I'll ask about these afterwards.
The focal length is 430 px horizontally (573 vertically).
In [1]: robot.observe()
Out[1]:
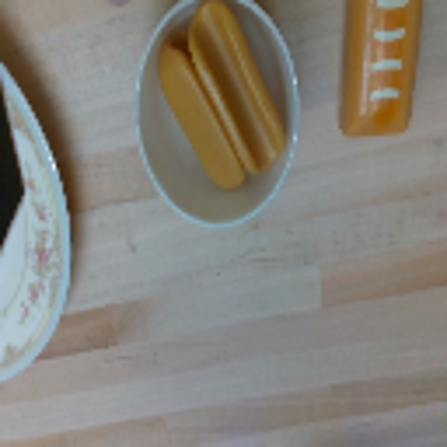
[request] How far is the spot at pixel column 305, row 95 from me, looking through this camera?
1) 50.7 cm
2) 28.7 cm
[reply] 2
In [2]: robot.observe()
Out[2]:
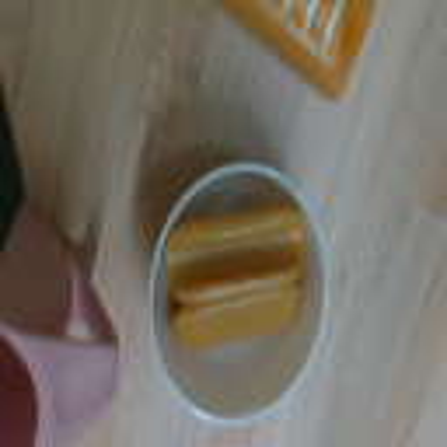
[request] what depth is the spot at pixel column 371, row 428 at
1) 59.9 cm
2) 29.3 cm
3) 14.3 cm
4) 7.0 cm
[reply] 2
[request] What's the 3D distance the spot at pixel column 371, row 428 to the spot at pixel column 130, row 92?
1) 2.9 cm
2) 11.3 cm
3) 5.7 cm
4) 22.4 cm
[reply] 4
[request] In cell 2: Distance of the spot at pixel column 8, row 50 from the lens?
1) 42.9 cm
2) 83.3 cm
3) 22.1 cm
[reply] 3
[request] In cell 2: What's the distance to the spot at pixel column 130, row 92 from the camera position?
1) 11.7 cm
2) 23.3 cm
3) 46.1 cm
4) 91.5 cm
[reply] 2
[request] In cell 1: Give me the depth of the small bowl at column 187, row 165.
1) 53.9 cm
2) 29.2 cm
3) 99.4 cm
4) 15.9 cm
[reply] 2
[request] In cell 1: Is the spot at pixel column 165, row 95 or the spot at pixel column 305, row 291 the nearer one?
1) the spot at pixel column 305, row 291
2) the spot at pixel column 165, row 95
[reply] 2
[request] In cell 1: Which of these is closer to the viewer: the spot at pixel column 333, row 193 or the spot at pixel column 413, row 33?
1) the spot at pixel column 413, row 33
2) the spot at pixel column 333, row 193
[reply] 1
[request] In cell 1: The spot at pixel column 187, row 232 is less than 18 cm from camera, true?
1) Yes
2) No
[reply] 2
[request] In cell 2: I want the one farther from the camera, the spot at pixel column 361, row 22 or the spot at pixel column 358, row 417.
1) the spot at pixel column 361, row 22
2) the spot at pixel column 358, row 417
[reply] 2
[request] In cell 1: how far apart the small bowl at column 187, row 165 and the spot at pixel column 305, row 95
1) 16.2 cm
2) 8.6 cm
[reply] 2
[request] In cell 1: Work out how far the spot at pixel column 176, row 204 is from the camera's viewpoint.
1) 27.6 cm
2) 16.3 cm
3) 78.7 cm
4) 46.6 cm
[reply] 1
